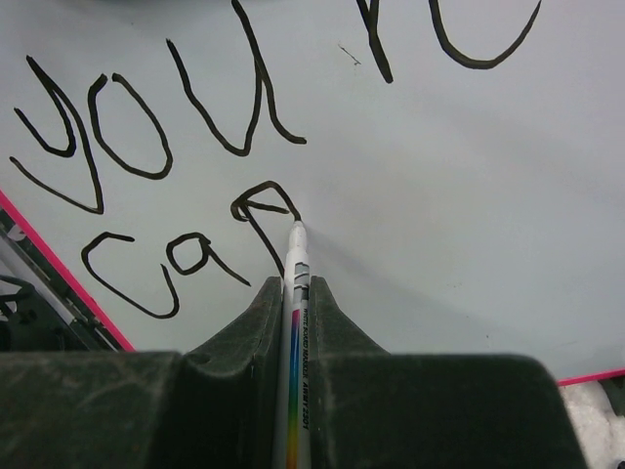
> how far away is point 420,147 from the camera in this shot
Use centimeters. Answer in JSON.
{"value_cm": 16.7}
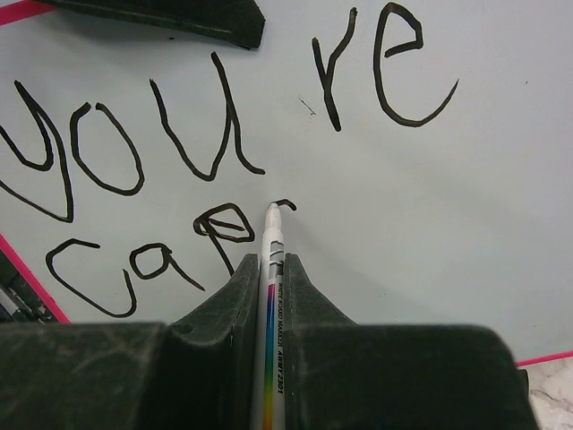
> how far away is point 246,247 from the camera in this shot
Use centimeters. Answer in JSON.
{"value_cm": 20.0}
